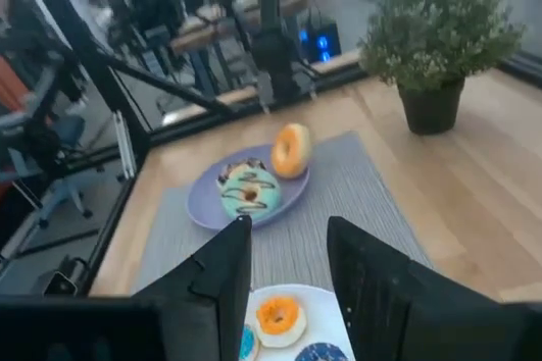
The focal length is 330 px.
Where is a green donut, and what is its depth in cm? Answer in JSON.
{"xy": [247, 194], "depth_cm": 45.8}
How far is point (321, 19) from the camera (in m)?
2.43
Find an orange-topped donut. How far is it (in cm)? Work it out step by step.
Position in the image: (290, 150)
Edge pixels: (290, 123), (290, 178)
Size in pixels = 178 - 123 = 55 px
Physical size: about 8.3 cm
Distance = focal length * physical size / size in pixels = 330 * 8.3 / 55 = 49.8 cm
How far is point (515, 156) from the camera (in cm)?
40.7
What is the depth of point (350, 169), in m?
0.49
